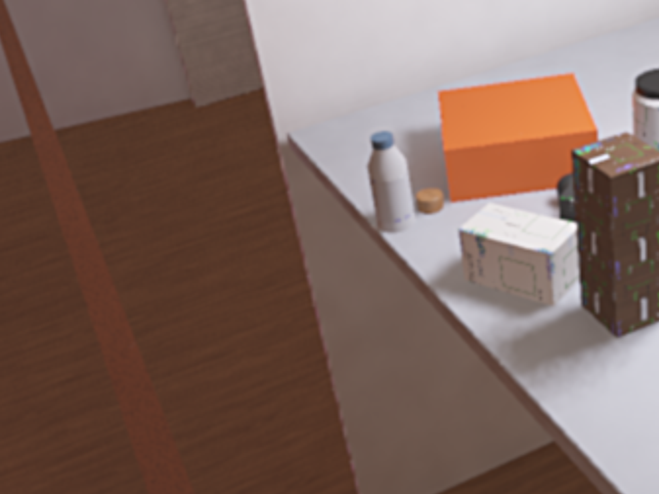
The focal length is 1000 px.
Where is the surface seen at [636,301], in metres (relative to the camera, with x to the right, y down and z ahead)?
(0.326, 0.058, 1.041)

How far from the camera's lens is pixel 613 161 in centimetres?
98.1

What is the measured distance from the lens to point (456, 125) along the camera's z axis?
138.5 cm

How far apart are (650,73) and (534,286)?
37.1cm

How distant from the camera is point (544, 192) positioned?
135.1 cm

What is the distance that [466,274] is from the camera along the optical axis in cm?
119.9

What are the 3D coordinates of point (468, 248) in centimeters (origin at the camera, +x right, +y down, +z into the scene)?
(16.4, 0.2, 117.4)

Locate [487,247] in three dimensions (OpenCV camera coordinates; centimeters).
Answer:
(18.4, 0.0, 115.0)

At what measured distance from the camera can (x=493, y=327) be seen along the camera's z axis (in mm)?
1117

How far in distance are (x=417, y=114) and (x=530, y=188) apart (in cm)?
34.7

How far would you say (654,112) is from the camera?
1.257 metres

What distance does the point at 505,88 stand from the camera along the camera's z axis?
57.62 inches

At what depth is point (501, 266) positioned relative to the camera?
1.151 meters

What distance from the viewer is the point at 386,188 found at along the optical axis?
1.297m
